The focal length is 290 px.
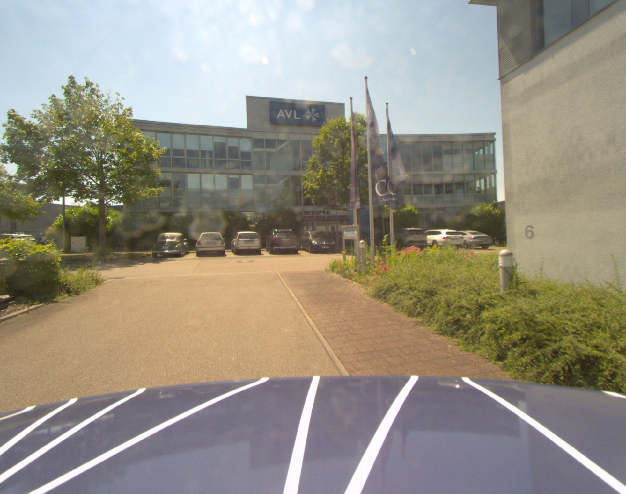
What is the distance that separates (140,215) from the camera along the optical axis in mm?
25465

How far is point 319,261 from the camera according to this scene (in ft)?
51.6

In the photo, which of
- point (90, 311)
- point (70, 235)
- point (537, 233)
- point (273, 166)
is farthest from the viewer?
point (273, 166)

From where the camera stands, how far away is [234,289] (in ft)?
27.6

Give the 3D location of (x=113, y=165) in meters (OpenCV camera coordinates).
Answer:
(-11.22, -4.60, 16.17)

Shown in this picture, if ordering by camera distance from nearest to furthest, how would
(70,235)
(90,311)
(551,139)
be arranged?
(90,311) → (551,139) → (70,235)

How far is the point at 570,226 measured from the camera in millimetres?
7110

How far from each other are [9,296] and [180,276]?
4.77 metres

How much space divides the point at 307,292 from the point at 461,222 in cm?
2577

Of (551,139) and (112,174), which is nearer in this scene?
(551,139)

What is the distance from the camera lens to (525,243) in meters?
8.42

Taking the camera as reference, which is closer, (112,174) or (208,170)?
(112,174)

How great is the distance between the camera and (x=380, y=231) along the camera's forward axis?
27.0 m

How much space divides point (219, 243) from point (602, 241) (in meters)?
16.5

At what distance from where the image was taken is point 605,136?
243 inches

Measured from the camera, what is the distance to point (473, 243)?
69.3 feet

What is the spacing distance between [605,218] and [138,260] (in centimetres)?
1869

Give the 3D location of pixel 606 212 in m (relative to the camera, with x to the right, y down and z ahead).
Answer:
(6.49, -0.77, 6.30)

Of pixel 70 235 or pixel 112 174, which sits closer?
pixel 112 174

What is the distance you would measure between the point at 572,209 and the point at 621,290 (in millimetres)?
2034

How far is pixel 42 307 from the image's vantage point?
6610 mm

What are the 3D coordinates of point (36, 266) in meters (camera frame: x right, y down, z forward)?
(-6.35, 0.42, 6.77)

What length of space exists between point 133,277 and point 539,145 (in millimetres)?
13699
